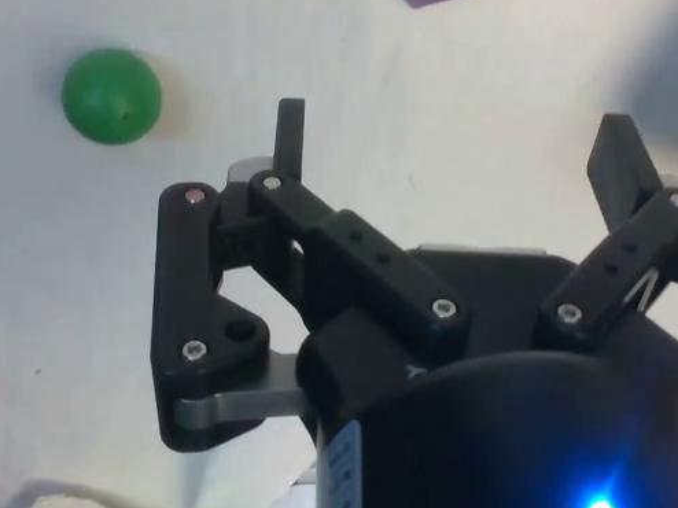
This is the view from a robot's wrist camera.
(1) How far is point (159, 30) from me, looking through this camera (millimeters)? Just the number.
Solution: 388
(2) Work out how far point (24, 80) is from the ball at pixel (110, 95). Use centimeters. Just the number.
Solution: 6.7
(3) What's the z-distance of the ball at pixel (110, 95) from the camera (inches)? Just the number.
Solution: 14.4
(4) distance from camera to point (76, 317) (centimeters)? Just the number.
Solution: 51.2
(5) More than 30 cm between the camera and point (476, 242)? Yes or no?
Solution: yes
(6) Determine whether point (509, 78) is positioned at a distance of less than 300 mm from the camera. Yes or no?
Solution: no
